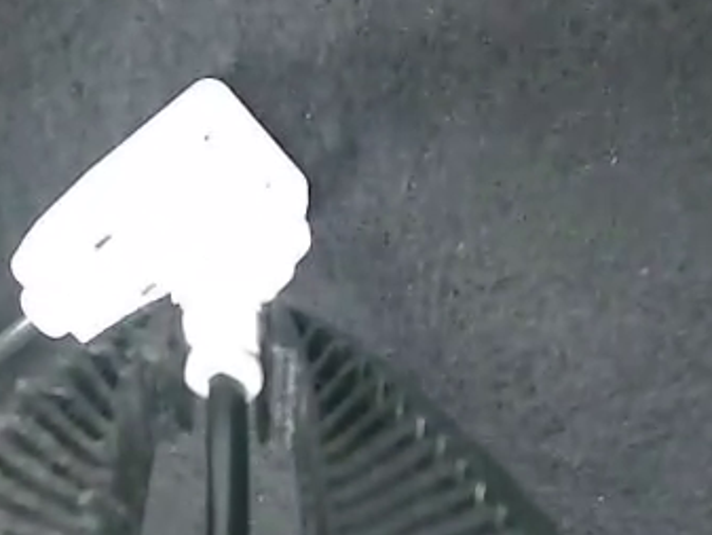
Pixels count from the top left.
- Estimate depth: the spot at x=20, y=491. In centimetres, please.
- 9.2 centimetres.
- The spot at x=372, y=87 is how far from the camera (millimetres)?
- 172 millimetres.
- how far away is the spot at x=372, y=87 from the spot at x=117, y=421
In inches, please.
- 3.5 inches.
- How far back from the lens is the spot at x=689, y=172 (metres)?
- 0.179 metres.
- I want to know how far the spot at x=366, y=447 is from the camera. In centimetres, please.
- 10.3 centimetres.
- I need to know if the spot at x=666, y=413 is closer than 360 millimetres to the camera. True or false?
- True.
